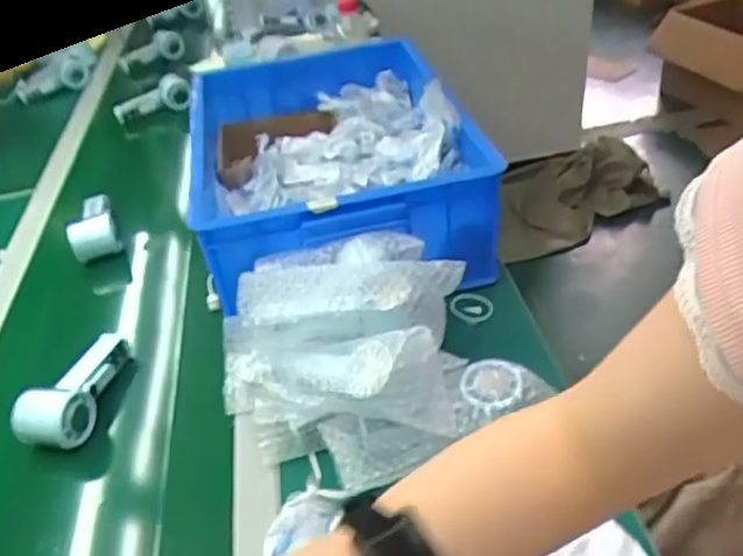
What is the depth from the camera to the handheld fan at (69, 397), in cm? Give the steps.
Opposite edges: (16, 438), (132, 354)
Physical size across the view ≈ 15.3 cm
Size in the image = √((132 − 16)² + (438 − 354)²) = 143 px
Focal length ≈ 680 px
Depth = focal length × physical size ÷ size in the image = 680 × 15.3 ÷ 143 = 72.8 cm
